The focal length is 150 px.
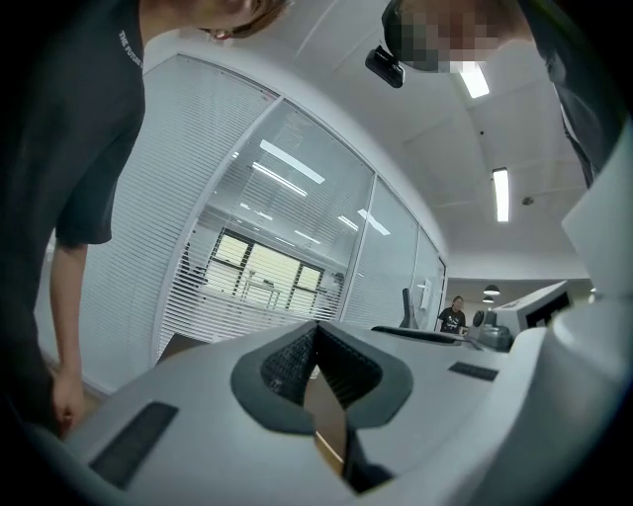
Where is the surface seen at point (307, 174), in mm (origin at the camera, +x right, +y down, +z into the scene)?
(-62, -507, 920)

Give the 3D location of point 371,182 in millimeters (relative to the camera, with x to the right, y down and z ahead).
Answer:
(510, -641, 1271)

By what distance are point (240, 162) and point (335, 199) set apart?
25.93 inches

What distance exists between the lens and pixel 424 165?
1.99 m

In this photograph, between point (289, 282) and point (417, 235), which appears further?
point (417, 235)

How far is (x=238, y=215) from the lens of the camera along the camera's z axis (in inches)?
27.81

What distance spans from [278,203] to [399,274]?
135.5cm

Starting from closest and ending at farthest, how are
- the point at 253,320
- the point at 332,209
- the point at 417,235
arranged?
1. the point at 253,320
2. the point at 332,209
3. the point at 417,235

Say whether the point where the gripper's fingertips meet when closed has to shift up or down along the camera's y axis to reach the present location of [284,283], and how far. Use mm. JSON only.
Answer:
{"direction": "down", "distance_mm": 128}

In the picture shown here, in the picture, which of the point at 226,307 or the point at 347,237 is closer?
the point at 226,307

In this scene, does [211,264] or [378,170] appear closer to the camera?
[211,264]

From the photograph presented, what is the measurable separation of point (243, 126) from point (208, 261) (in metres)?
0.81

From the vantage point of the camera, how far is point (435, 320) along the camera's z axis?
2402mm

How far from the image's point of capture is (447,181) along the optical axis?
2.05 m

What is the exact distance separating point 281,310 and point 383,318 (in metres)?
1.00

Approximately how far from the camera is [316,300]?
0.93 m

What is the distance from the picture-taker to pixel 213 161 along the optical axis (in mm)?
625

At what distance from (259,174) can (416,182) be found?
2.27 meters

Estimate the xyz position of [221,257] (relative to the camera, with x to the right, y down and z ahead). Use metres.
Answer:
(-0.467, 0.031, 0.658)

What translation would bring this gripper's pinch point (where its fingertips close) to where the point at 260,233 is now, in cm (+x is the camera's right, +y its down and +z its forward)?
(-30.6, -14.6, 65.5)

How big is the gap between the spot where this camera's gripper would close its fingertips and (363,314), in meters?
1.18

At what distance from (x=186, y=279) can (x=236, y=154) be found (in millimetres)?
703

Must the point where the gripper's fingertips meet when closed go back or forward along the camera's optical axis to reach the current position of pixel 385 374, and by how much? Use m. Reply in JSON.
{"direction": "back", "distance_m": 0.059}

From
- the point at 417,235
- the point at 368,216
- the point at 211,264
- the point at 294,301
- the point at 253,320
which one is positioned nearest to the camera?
the point at 211,264

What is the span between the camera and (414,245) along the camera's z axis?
168.6 centimetres

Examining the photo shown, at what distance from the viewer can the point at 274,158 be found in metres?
0.81

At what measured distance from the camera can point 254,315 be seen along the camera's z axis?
72.4cm
